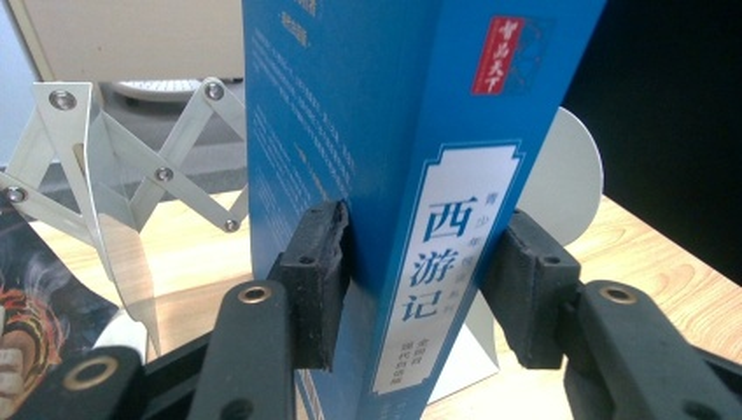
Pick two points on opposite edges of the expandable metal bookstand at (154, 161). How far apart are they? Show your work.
Physical size ~ 12.3 cm
Edge pixels: (77, 237), (226, 92)
Size in pixels = sqrt((226 - 77)**2 + (237 - 92)**2) = 208 px
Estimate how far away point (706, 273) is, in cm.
37.2
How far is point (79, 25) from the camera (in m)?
1.072
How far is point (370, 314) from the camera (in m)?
0.080
